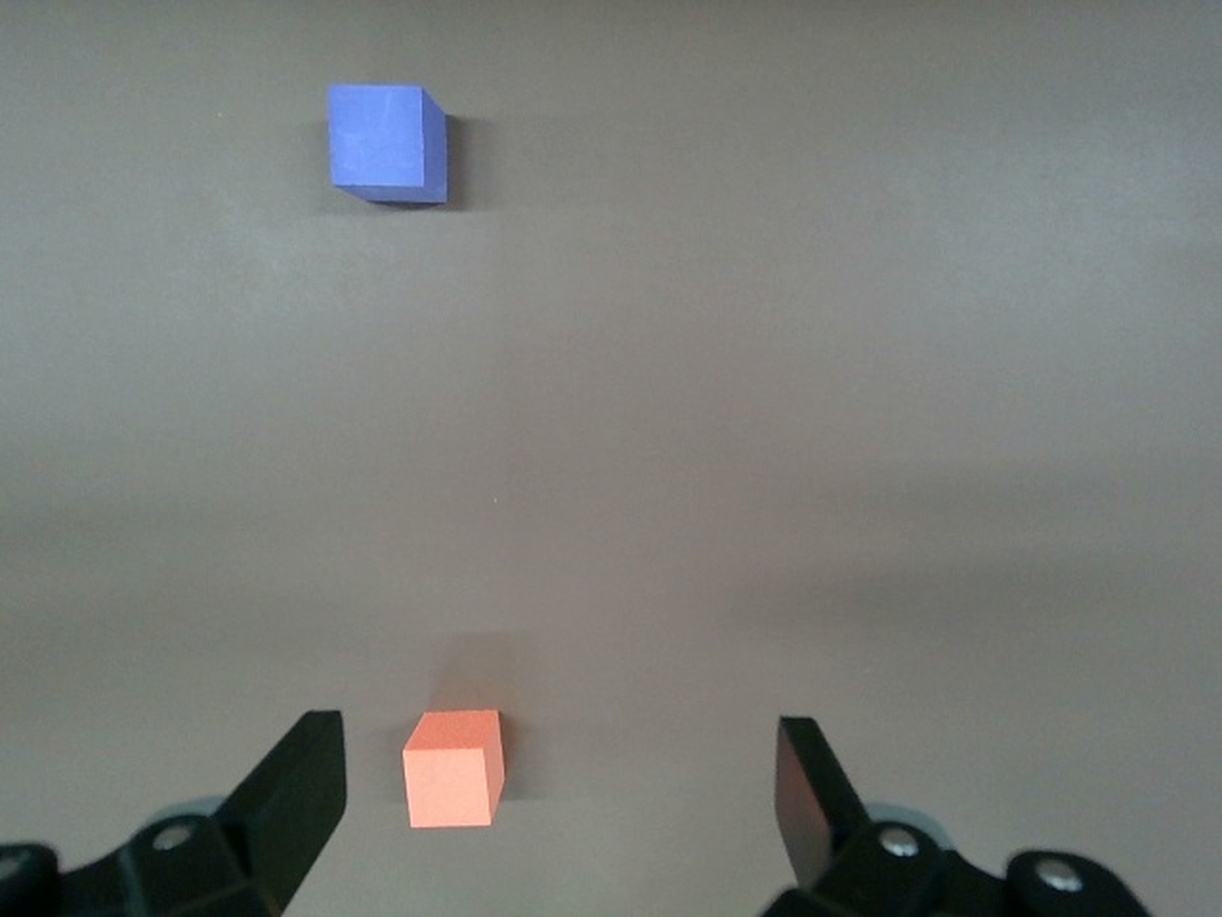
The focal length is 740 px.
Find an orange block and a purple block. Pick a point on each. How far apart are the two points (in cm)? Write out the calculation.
Orange block: at (453, 768), depth ~ 54.0 cm
Purple block: at (386, 142), depth ~ 45.7 cm
Offset across the image ~ 42.5 cm
Depth offset = 54.0 - 45.7 = 8.3 cm
Straight-line distance = sqrt(offset across the image**2 + depth offset**2) = sqrt(42.5**2 + 8.3**2) = 43.3 cm
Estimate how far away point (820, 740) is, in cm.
13.5
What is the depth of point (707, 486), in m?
0.56
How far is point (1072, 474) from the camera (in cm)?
55.5
